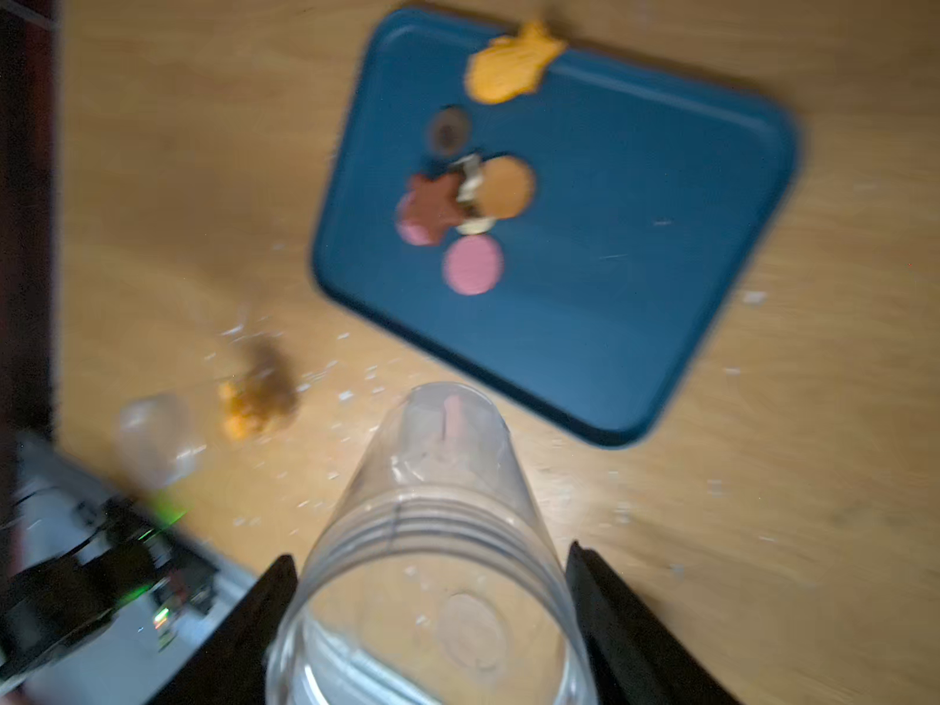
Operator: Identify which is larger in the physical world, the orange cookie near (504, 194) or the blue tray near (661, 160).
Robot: blue tray
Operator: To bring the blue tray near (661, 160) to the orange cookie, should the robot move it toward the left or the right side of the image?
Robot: left
